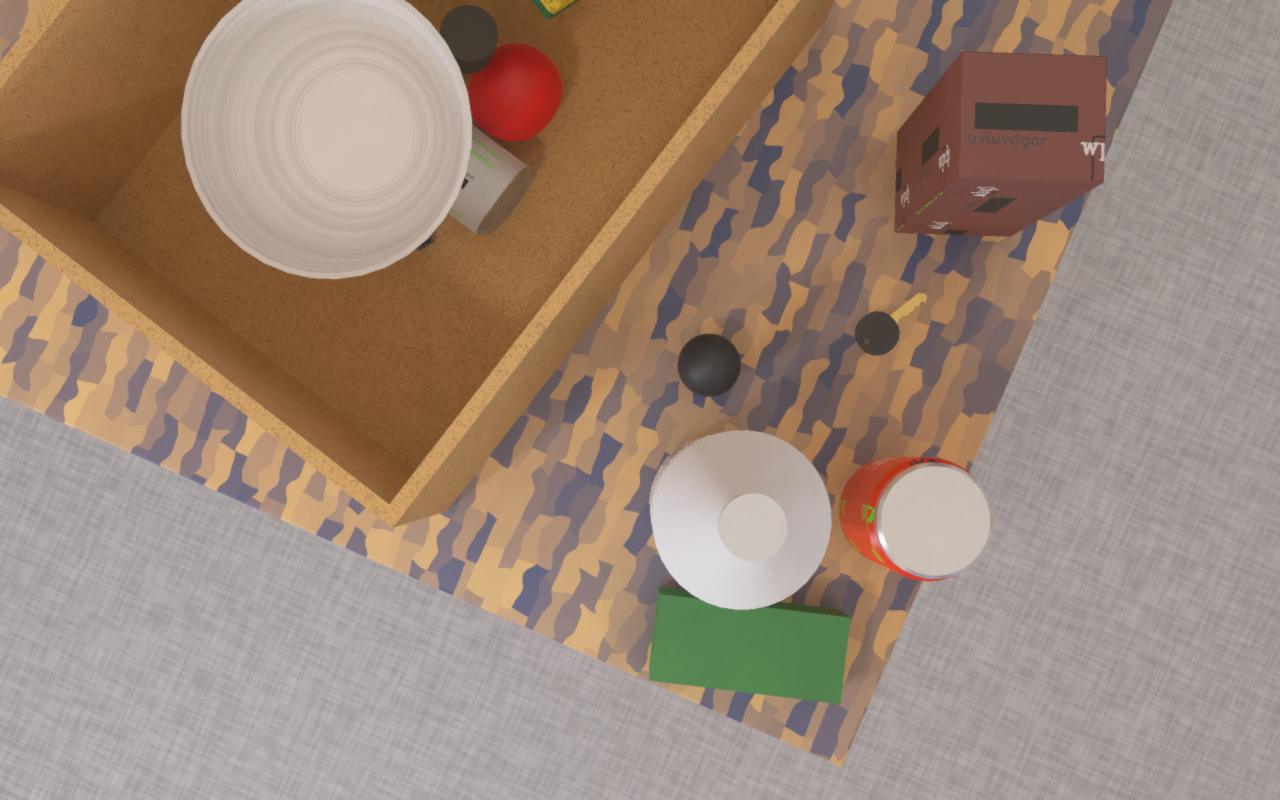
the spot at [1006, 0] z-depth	101.8 cm
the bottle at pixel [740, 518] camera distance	69.7 cm
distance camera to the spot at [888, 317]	100.8 cm
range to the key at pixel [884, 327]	100.8 cm
